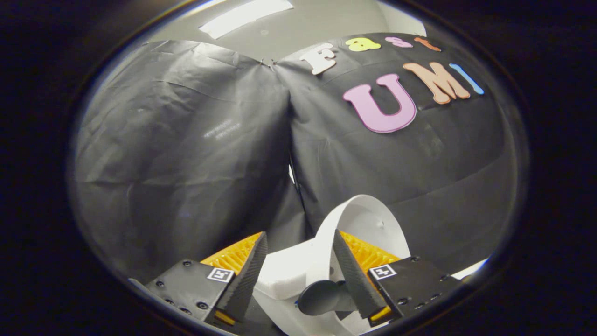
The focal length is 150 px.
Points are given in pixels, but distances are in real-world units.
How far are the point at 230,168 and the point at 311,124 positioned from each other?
0.428m

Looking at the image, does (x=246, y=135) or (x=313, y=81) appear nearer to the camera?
(x=246, y=135)

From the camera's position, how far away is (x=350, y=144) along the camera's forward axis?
0.590 m

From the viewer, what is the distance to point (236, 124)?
47.9cm

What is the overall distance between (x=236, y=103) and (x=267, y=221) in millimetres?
526

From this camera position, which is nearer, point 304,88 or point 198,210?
point 198,210

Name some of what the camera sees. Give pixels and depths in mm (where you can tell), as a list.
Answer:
- black cloth wall [186,149]: 345 mm
- white toilet lid [373,216]
- light panel [247,16]

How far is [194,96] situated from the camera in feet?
1.226

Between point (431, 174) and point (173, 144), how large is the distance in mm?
879

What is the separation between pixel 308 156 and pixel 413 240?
0.604 metres

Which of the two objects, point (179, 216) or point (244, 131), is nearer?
point (179, 216)

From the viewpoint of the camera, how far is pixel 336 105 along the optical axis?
2.029 ft

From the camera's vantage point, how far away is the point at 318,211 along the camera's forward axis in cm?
58.4

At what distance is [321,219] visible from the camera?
574 mm

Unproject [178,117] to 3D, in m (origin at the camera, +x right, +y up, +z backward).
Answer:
(-0.384, 0.205, -0.330)

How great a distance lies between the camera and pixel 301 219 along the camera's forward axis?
556 mm

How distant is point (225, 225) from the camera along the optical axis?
35.9cm

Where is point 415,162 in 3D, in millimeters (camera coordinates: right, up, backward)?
(436, 51, -464)
